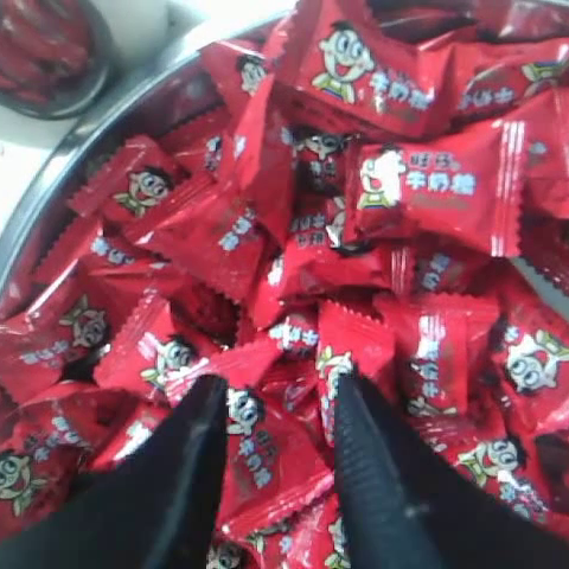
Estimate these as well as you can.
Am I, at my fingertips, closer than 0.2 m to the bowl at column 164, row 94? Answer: yes
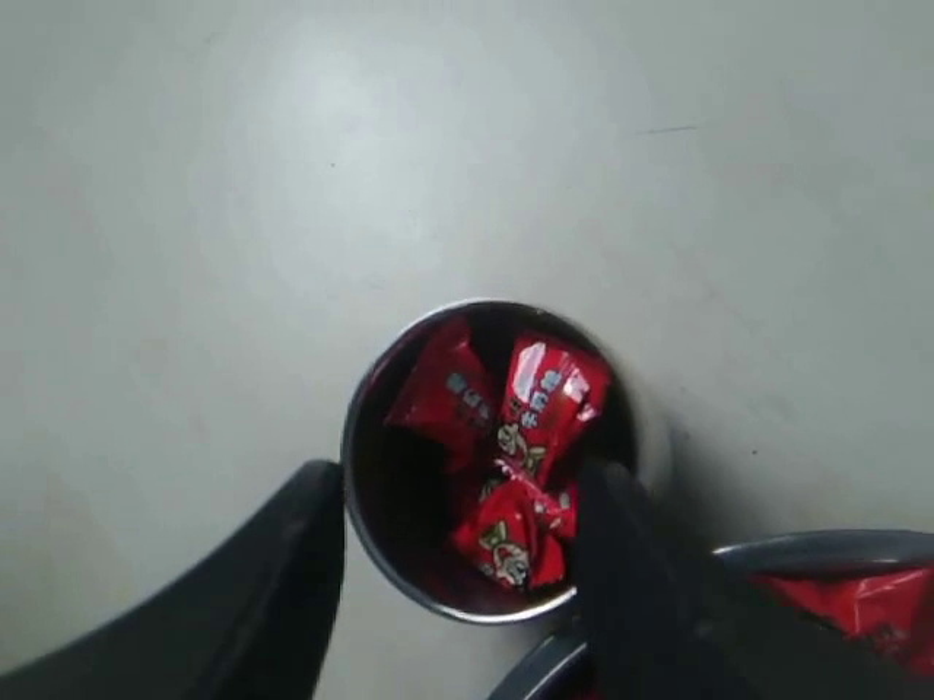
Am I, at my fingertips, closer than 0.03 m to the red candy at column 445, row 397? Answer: no
